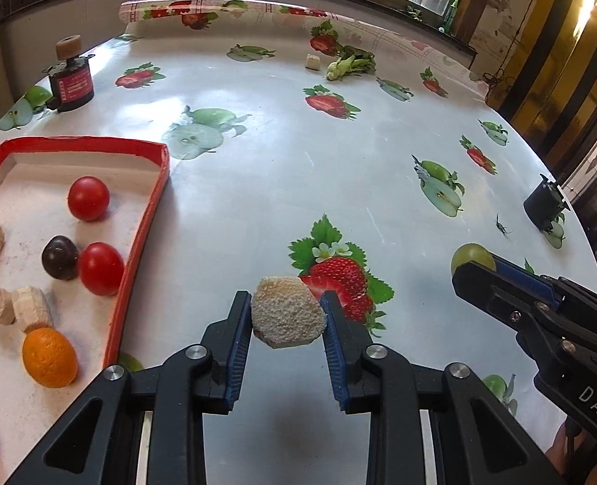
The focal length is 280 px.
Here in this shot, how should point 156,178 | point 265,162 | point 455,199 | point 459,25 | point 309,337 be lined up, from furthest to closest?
point 459,25
point 455,199
point 265,162
point 156,178
point 309,337

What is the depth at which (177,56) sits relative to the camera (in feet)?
1.118

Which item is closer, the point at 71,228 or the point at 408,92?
the point at 71,228

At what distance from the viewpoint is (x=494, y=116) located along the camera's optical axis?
509mm

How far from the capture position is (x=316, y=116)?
0.303 m

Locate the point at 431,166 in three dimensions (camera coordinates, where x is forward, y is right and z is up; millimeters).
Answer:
(306, 163, 91)

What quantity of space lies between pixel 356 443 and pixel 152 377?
0.125 meters

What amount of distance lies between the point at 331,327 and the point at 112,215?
0.171 metres

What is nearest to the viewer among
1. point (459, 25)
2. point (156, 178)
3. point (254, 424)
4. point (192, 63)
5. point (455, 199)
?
point (254, 424)

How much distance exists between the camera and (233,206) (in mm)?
203

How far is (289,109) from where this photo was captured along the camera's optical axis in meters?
0.300

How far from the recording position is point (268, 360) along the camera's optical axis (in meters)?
0.149

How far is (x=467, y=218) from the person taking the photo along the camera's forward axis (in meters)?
0.268

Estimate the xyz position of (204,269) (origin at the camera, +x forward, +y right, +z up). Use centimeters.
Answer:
(17.1, -6.0, -1.7)

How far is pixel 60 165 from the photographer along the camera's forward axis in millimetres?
178

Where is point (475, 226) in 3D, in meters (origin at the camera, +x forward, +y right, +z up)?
(0.265, 0.197, 0.015)

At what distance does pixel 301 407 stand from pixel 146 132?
0.265m

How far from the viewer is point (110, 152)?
0.181 meters

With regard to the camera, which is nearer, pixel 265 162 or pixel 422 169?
pixel 265 162

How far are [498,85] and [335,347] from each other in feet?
5.454

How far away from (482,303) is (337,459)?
0.114 metres

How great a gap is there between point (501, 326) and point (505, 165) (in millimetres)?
351

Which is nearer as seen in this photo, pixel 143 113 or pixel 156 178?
pixel 156 178
